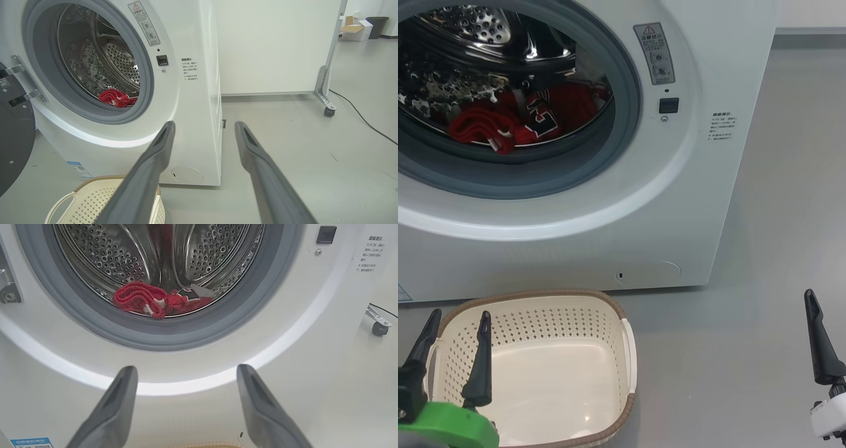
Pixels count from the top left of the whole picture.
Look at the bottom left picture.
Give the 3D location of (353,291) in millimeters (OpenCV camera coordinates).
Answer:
(198, -57, 335)

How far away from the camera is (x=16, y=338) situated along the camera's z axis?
0.952 ft

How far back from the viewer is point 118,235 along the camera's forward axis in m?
0.582

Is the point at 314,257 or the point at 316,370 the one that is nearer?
the point at 314,257

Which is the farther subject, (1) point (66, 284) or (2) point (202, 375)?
(2) point (202, 375)

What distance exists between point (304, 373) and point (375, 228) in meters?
0.219

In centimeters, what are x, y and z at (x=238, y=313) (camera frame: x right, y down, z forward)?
(5.2, -2.9, 34.2)

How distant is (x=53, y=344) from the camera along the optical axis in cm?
31.8

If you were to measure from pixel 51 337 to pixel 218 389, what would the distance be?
24.6cm

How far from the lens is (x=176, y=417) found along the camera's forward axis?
41.7 cm

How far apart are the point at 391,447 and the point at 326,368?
34.7cm

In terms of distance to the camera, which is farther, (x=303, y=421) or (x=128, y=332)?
(x=303, y=421)

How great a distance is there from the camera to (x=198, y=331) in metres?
0.349

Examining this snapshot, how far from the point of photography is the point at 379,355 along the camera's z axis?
2.859ft

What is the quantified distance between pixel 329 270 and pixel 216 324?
0.515 feet

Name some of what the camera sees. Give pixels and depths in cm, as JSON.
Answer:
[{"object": "white washing machine", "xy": [349, 317], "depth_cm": 35.9}]

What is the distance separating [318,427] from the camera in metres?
0.612

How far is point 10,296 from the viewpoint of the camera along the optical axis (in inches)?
10.58
